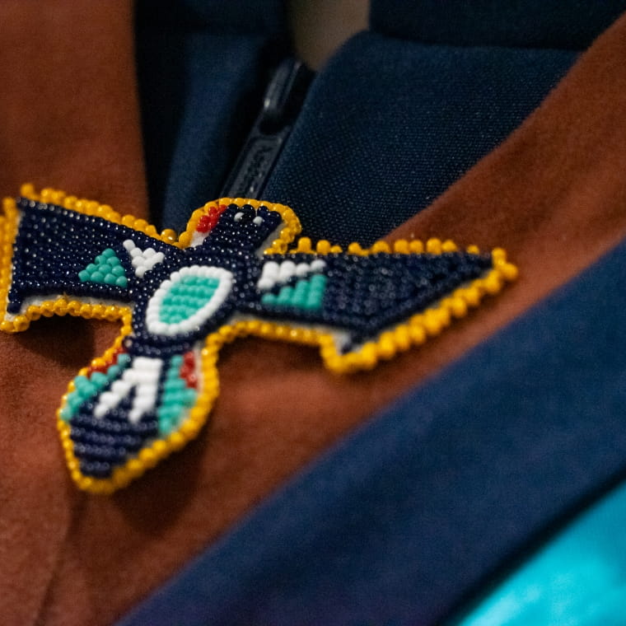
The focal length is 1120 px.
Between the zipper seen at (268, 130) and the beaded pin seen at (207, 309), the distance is 48 mm.
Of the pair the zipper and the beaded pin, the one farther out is the zipper.
